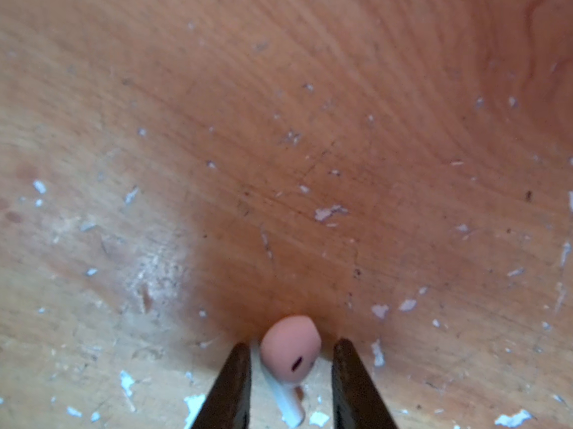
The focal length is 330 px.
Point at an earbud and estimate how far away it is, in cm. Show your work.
Pixel: (292, 337)
Edge pixels: (261, 362), (307, 374)
Size in the image = sqrt((307 - 261)^2 + (374 - 362)^2) = 48 px
Physical size: about 1.3 cm
Depth = focal length * physical size / size in the image = 330 * 1.3 / 48 = 8.9 cm
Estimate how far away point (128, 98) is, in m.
0.080
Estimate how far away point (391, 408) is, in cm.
10.5
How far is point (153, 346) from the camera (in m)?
0.095
